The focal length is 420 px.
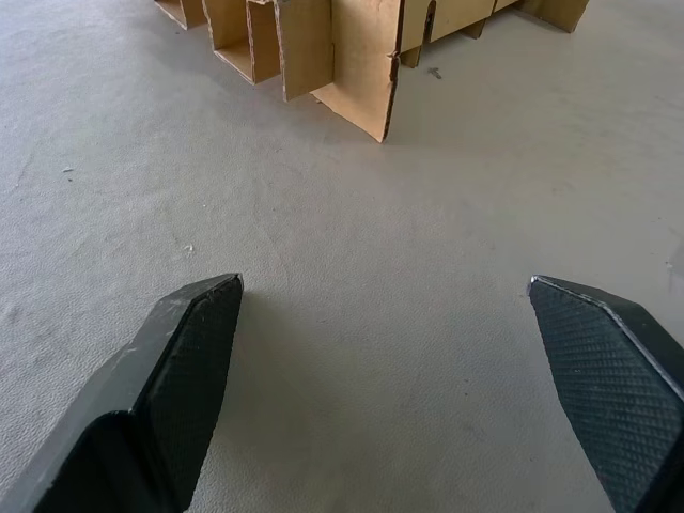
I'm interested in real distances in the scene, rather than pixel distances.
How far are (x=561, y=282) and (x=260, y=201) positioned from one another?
0.080 metres

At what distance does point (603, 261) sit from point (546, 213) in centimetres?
2.1

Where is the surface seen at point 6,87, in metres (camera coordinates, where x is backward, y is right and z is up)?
(-0.147, -0.120, 0.061)

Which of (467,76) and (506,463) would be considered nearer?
(506,463)

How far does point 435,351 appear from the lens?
0.097 m

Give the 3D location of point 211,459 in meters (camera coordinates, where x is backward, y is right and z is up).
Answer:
(-0.081, -0.026, -0.039)

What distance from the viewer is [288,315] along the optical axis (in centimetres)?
10.0

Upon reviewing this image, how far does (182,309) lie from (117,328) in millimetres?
31

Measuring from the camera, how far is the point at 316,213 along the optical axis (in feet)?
0.393

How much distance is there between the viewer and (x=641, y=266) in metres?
0.112

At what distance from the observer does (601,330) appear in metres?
0.074

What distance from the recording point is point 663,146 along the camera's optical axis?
0.147 m

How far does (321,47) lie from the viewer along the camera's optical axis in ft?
0.424

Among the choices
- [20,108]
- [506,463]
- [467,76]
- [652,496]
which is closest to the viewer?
[652,496]

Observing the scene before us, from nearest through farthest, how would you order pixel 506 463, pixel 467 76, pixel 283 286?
pixel 506 463, pixel 283 286, pixel 467 76

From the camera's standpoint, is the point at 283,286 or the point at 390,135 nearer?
the point at 283,286

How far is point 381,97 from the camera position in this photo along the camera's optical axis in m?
0.129

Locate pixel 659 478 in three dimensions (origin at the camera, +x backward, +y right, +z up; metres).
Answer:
(-0.060, 0.045, -0.031)

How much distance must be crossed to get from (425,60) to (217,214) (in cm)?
11.1

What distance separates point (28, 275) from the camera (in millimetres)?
102

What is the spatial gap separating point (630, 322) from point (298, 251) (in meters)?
0.074

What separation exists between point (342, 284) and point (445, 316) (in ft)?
0.086

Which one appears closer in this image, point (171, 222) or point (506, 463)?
point (506, 463)
